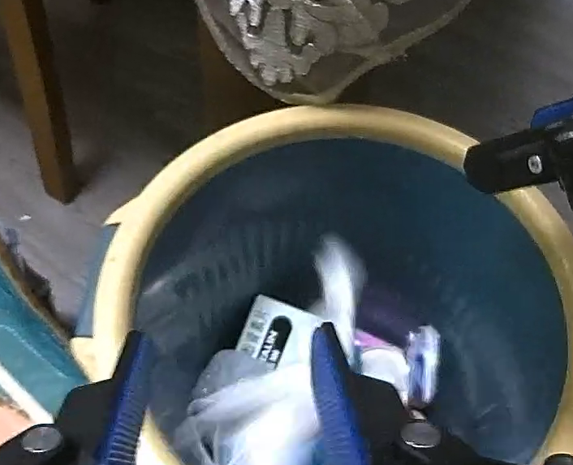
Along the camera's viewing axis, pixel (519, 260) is 11.3 inches out.
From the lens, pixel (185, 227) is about 11.0 inches away.
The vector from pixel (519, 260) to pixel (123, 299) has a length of 9.1 inches.
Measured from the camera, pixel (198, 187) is 10.9 inches away.
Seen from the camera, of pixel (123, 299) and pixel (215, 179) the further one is pixel (215, 179).
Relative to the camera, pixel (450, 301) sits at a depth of 14.5 inches.
